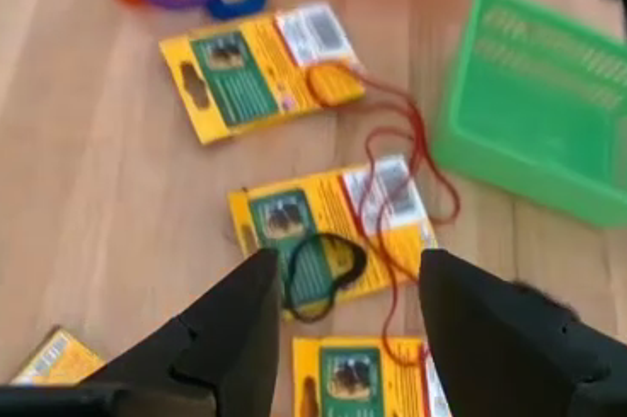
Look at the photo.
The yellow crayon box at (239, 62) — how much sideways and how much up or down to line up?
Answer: left: 0.049 m and up: 0.004 m
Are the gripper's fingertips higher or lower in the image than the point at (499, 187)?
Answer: lower
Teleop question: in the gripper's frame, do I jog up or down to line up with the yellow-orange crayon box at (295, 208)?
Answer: down
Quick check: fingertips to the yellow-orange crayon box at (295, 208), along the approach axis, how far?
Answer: roughly 0.180 m
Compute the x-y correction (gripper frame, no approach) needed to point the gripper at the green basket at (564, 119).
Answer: right: 0.170 m and down: 0.041 m
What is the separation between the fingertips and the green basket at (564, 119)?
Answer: roughly 0.326 m
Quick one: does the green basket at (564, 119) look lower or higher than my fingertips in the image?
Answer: higher
